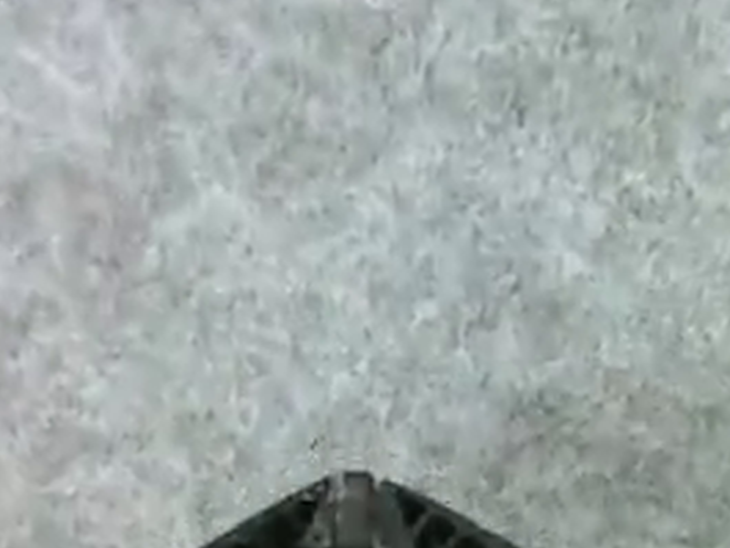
> How far do you reckon pixel (x=26, y=307) is from pixel (x=4, y=329) (m)?
0.004 m
> How far is pixel (x=48, y=406) from me, looking through this camera?
A. 0.153 m
B. 0.074 m
A
> What's the depth of pixel (x=111, y=48) in this frame?
A. 0.089 m
B. 0.052 m
C. 0.152 m
C
> From pixel (x=67, y=202), how far is pixel (x=111, y=48)?
A. 0.079 m
B. 0.039 m
C. 0.019 m
D. 0.009 m
C
> Can you tell how far pixel (x=26, y=307) is from the camera?
A. 0.153 m
B. 0.239 m
C. 0.373 m
D. 0.098 m
A
> Estimate, in the real 3D scene, the distance from pixel (x=392, y=70) to pixel (x=466, y=229).
A. 0.043 m
B. 0.021 m
C. 0.005 m
D. 0.011 m
B
> How much distance separates the camera from pixel (x=392, y=70)?
A. 0.086 m
B. 0.152 m
C. 0.048 m
B
> What depth does the camera see pixel (x=466, y=229) at?
A. 0.101 m
B. 0.152 m
B
